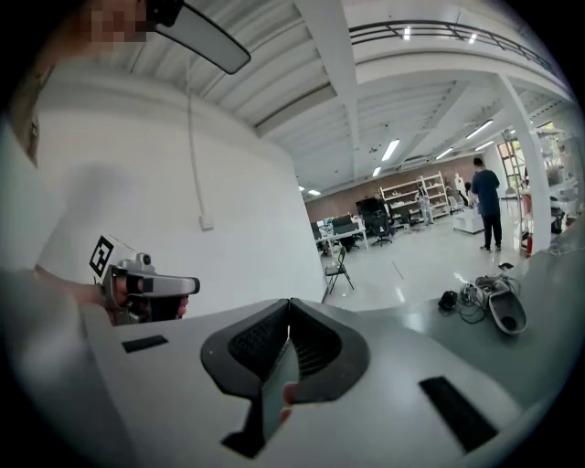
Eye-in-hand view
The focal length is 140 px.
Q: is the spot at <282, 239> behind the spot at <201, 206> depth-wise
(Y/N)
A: Y
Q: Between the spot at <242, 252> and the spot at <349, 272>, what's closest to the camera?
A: spot at <242, 252>
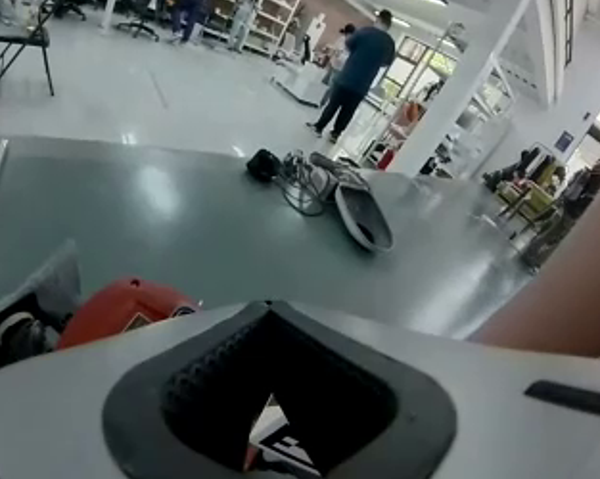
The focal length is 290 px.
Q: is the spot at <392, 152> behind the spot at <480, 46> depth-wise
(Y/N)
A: Y
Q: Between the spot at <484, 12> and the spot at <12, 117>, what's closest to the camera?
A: spot at <12, 117>
